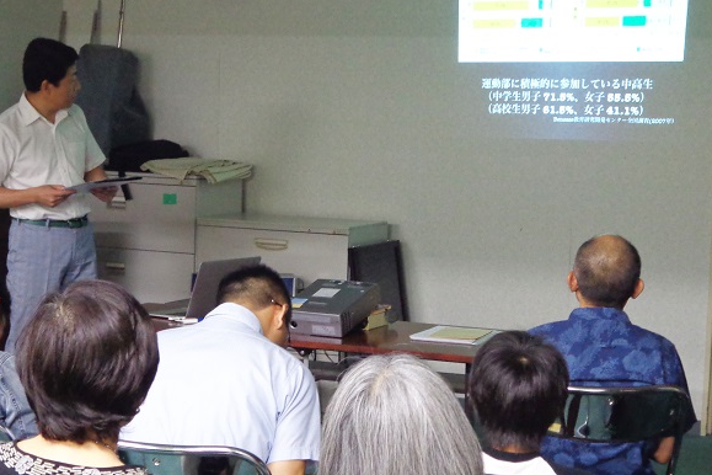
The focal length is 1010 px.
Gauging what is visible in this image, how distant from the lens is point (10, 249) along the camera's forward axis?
4146 mm

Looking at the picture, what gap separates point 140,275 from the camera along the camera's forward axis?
559 cm

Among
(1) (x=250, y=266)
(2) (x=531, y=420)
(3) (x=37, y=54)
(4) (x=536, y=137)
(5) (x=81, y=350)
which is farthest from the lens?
(4) (x=536, y=137)

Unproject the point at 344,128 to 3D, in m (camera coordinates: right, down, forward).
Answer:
(-0.06, -0.60, 5.55)

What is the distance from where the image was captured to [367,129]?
550cm

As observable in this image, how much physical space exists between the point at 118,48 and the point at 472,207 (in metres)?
2.26

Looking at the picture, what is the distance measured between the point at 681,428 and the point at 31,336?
5.52 feet

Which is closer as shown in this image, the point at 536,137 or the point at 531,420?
the point at 531,420

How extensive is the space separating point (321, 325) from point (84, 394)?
79.4 inches

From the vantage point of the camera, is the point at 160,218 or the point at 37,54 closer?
the point at 37,54

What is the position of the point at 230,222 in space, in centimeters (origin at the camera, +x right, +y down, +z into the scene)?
(-66, -8, 535)

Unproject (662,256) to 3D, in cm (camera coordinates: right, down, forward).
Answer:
(152, 9, 495)

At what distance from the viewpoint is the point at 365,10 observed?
17.9 feet

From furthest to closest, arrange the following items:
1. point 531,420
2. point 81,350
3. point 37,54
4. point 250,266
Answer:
point 37,54 → point 250,266 → point 531,420 → point 81,350

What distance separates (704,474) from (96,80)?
3834 millimetres

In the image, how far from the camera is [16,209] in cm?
415

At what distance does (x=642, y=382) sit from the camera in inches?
101

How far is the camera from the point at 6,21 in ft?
18.8

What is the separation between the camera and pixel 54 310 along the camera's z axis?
1429 millimetres

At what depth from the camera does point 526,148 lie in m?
5.17

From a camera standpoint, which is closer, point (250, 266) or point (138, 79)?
point (250, 266)

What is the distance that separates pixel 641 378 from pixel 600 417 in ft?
0.87

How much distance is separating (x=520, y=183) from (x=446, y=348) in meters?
2.12
